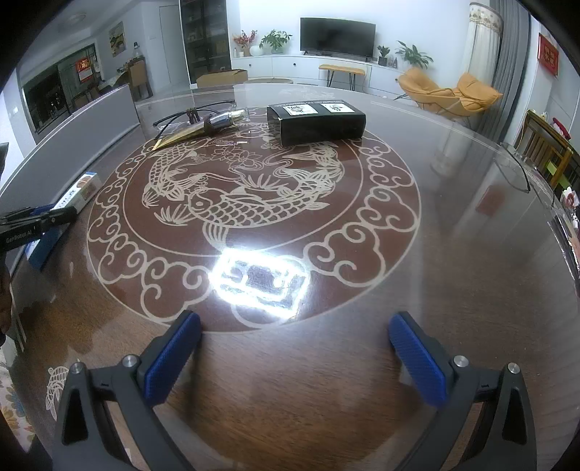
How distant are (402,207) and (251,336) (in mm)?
149

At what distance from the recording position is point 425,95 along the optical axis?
117.8 cm

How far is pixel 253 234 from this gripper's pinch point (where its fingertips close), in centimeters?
5.7

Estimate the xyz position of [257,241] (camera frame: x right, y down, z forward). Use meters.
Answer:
(-0.023, -0.004, 0.145)

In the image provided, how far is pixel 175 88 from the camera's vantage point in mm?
2765

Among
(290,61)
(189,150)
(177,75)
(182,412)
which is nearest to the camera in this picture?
(182,412)

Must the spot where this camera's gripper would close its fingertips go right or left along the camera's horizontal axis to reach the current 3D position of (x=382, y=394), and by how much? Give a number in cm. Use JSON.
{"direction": "right", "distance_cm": 4.4}

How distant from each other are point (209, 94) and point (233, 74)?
95.97 inches

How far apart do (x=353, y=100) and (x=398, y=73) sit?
8.115 ft

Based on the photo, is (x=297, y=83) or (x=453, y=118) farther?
(x=297, y=83)

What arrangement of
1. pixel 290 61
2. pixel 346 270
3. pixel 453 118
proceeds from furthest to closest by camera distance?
1. pixel 290 61
2. pixel 453 118
3. pixel 346 270

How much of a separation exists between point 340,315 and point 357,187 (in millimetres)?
113

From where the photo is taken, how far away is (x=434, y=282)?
0.124m

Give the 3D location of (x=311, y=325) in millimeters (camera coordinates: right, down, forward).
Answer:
(10, 40, 112)

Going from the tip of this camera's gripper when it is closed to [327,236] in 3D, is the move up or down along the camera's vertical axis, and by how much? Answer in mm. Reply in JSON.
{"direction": "up", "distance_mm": 45}

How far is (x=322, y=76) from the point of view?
2.091m

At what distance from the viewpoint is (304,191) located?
0.572 feet

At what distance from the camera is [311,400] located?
8.8 cm

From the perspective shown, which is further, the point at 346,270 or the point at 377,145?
the point at 377,145

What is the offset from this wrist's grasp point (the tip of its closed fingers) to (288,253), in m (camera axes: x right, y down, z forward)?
(-0.004, -0.033, 0.010)

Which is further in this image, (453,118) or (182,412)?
(453,118)

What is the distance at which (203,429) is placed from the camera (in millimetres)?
77

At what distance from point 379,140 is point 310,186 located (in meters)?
0.136

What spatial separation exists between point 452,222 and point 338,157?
126 millimetres

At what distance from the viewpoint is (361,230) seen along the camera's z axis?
150mm

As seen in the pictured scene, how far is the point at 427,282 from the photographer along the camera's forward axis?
124 millimetres

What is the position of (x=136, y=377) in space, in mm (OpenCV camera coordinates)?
(-56, 46, 55)
